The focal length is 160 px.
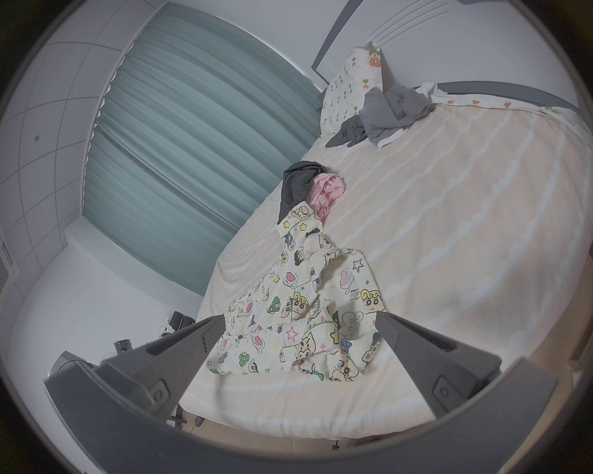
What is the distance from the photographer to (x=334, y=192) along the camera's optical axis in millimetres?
479

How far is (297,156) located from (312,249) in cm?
140.6

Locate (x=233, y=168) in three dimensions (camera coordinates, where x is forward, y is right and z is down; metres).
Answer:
(1.477, -0.638, -0.693)

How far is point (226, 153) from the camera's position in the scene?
1388 mm

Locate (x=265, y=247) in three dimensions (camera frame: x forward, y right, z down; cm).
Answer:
(71.1, -13.8, 4.8)

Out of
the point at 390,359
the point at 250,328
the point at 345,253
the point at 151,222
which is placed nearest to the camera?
the point at 390,359

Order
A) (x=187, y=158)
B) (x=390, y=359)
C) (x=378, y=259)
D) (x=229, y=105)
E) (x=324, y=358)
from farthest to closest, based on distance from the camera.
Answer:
(x=187, y=158)
(x=229, y=105)
(x=378, y=259)
(x=324, y=358)
(x=390, y=359)

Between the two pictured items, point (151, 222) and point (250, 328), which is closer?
point (250, 328)

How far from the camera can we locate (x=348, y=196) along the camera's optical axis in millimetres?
431

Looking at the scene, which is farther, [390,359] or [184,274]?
[184,274]

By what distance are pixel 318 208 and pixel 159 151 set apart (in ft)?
6.174

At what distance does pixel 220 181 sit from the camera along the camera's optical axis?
1529 millimetres

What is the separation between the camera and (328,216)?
1.484 feet

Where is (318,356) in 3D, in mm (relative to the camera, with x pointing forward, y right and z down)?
(200, 33, 176)

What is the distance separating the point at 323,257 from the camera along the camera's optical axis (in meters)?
0.315

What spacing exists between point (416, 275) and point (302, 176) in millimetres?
434

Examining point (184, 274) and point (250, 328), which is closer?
point (250, 328)

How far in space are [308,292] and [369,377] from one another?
0.192 m

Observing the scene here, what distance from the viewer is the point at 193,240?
6.029ft

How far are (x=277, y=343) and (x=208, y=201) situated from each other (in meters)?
1.728

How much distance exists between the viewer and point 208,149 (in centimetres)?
133.9

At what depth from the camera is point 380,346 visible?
0.176 m

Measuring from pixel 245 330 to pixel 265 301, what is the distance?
12.6 centimetres
